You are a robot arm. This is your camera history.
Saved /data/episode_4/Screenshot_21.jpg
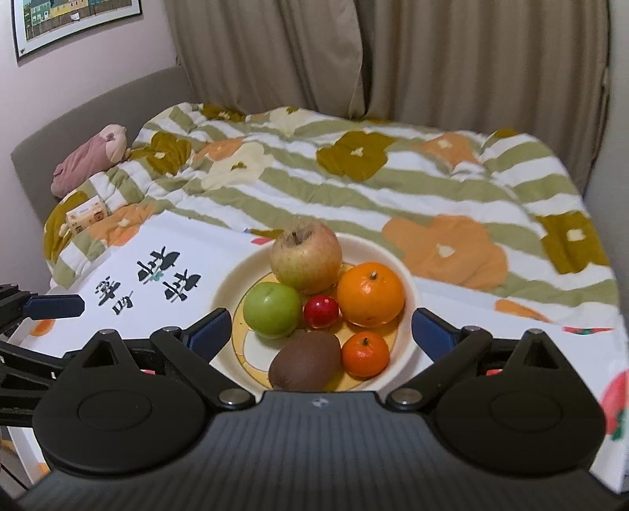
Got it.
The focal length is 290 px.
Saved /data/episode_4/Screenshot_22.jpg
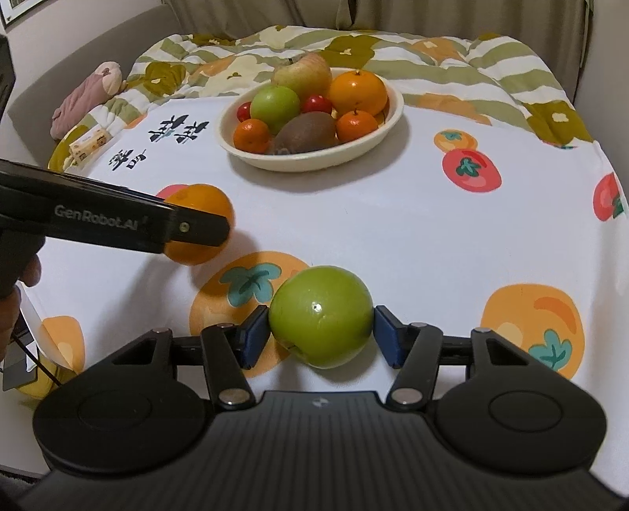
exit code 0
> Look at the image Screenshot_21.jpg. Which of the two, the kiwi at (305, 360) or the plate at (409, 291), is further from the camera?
The plate
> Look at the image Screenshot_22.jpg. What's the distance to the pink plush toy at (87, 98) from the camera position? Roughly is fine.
About 0.80 m
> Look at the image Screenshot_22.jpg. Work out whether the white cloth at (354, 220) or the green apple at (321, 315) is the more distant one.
The white cloth
